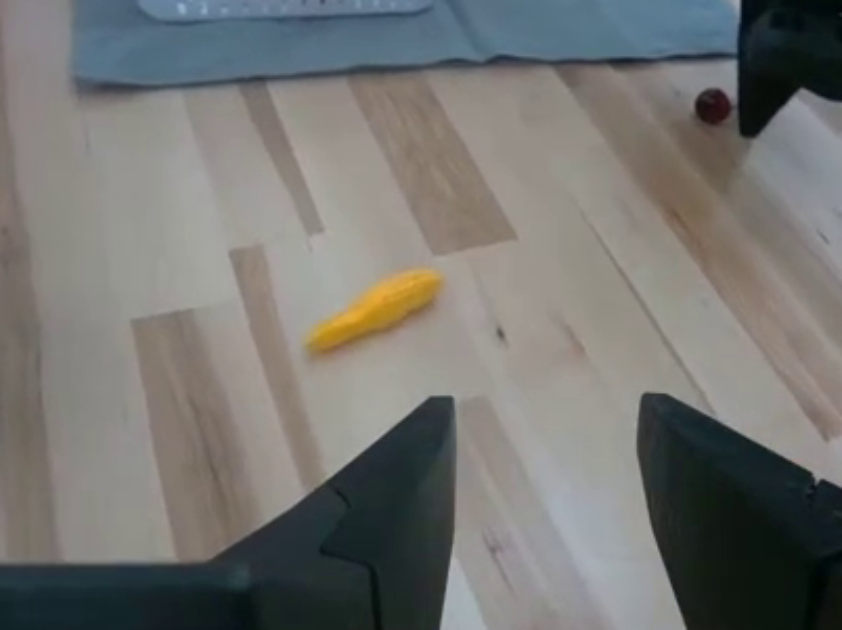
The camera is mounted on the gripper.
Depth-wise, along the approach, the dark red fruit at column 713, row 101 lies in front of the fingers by 353 mm.
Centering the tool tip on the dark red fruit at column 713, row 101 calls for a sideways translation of 134 mm right.
